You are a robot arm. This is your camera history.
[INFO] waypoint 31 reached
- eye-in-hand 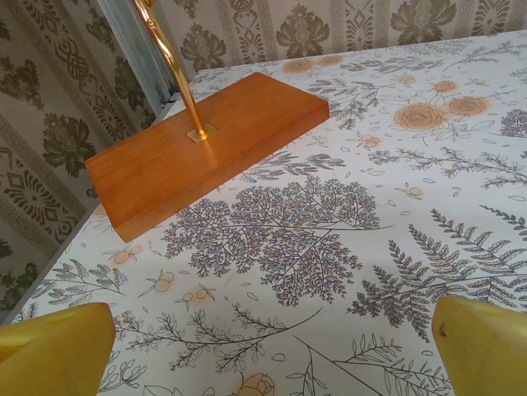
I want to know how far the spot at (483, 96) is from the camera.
That's 281 mm.
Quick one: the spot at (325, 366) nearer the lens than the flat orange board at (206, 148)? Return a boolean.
true
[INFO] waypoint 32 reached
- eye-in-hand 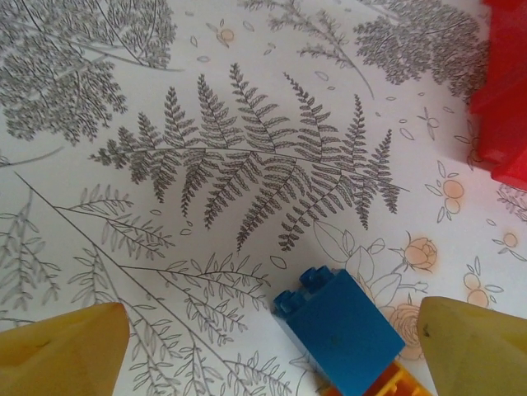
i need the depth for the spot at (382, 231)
The camera is 169 mm from the spot at (382, 231).
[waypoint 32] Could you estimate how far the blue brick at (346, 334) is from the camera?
122 mm.
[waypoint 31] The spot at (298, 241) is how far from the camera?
I'd estimate 214 mm.
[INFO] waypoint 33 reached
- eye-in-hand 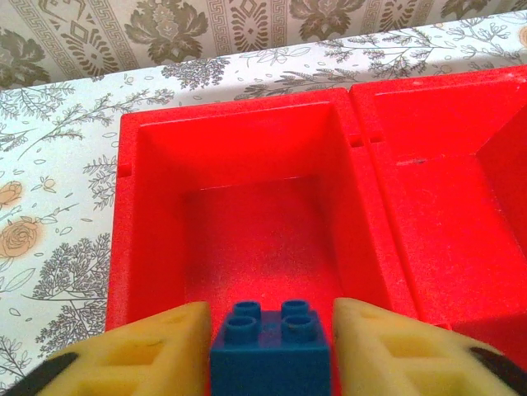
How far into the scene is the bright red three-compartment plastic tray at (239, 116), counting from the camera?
It's roughly 165 mm from the lens.
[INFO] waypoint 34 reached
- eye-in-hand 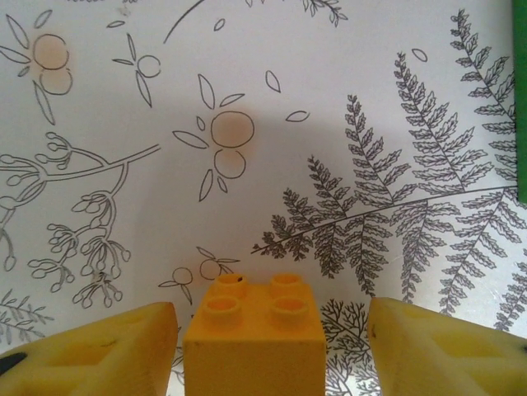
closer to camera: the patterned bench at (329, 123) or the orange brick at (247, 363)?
The orange brick.
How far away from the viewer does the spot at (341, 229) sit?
Estimated at 98 mm.
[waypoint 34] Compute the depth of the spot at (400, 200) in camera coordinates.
The depth is 96 mm.
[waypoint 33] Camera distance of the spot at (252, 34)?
It's about 294 mm away.
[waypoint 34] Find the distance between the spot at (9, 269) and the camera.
Depth: 101 mm.
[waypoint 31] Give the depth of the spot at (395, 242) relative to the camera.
It's roughly 197 mm from the lens.
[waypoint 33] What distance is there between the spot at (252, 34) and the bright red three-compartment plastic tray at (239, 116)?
The distance is about 167 mm.
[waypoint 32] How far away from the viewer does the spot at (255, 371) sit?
About 142 mm from the camera.
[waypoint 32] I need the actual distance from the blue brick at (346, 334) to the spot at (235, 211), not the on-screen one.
Roughly 74 mm in a straight line.
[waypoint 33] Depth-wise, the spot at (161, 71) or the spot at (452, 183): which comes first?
The spot at (452, 183), by the look of it.
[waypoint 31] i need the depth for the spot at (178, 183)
Looks like 259 mm.
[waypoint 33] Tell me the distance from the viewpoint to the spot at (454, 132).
Close to 205 mm.
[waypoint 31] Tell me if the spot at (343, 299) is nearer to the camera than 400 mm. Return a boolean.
true
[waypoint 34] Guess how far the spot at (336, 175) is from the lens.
Roughly 96 mm from the viewpoint.
